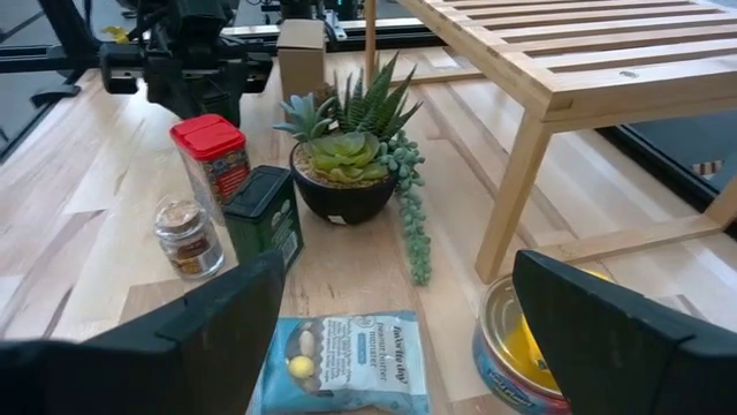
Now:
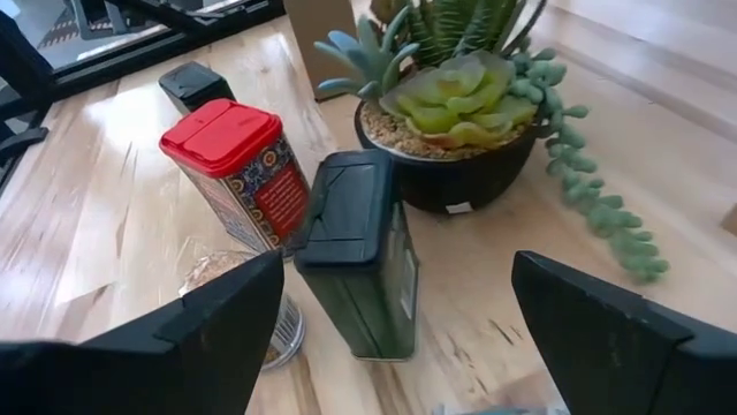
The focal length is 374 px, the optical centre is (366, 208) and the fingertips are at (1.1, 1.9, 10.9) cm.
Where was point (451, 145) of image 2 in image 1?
[330, 179]
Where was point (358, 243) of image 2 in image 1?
[254, 208]
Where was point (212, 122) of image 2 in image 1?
[205, 128]
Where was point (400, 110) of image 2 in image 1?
[311, 152]
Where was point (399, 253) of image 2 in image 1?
[283, 227]
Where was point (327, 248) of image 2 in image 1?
[238, 207]
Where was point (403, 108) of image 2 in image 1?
[312, 152]
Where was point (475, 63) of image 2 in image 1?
[361, 139]
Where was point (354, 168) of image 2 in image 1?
[269, 175]
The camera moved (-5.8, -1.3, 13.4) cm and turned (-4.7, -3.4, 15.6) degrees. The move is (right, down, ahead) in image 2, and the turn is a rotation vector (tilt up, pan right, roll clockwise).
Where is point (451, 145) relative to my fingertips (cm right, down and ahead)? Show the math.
Match in image 1: (330, 179)
Lens distortion: small
With the camera's turn undone = (330, 179) rotated by (4.7, 3.4, -15.6) degrees = (341, 156)
Disparity in x = 341 − 451 = -110 px
Pixels from centre = 341 − 366 = -25 px
Depth = (focal length × move right − pixels from centre × move ahead) ÷ disparity = (374 × (-5.8) − (-25) × 13.4) ÷ (-110) = (-2169.2 − (-335)) ÷ (-110) = -1834.2 ÷ (-110) = 16.7 cm
Right of the camera = (x − centre x) × depth ÷ focal length = (451 − 366) × 16.7 ÷ 374 = 3.8 cm
Down from the camera = (y − centre y) × depth ÷ focal length = (145 − 208) × 16.7 ÷ 374 = -2.8 cm
Offset = (right, down, depth) − fingertips = (3.8, -2.8, 16.7) − (1.1, 1.9, 10.9) = (2.7, -4.7, 5.8) cm
Between the fingers? no
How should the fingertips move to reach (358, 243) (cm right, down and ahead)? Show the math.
Match in image 1: (254, 208)
Lens distortion: small
With the camera's turn undone = (254, 208) rotated by (4.7, 3.4, -15.6) degrees = (277, 205)
Disparity in x = 277 − 358 = -81 px
Pixels from centre = 277 − 366 = -89 px
Depth = (focal length × move right − pixels from centre × move ahead) ÷ disparity = (374 × (-5.8) − (-89) × 13.4) ÷ (-81) = (-2169.2 − (-1192.6)) ÷ (-81) = -976.6 ÷ (-81) = 12.1 cm
Right of the camera = (x − centre x) × depth ÷ focal length = (358 − 366) × 12.1 ÷ 374 = -0.3 cm
Down from the camera = (y − centre y) × depth ÷ focal length = (243 − 208) × 12.1 ÷ 374 = 1.1 cm
Offset = (right, down, depth) − fingertips = (-0.3, 1.1, 12.1) − (1.1, 1.9, 10.9) = (-1.4, -0.8, 1.2) cm
Between the fingers? maybe
